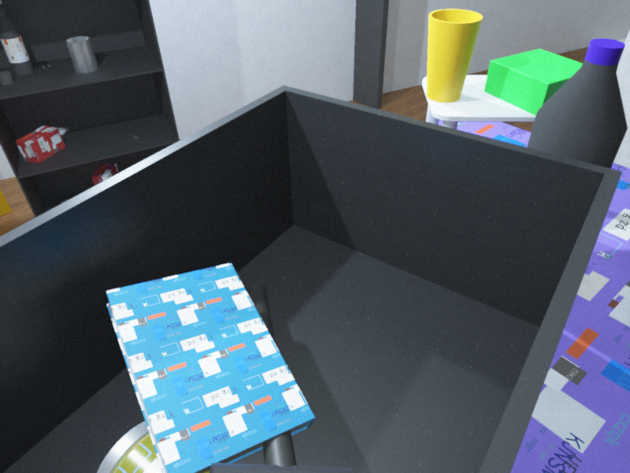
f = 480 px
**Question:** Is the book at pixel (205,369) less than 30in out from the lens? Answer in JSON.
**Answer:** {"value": true}

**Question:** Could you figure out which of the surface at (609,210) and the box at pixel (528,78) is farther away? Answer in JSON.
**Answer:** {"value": "surface at (609,210)"}

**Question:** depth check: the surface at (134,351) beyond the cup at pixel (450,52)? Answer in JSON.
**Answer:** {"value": false}

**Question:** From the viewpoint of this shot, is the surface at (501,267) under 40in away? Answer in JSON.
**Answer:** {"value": true}

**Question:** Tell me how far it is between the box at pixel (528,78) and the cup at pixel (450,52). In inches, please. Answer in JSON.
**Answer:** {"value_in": 4.1}

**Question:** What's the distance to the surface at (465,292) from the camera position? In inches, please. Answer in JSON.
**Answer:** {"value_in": 24.5}

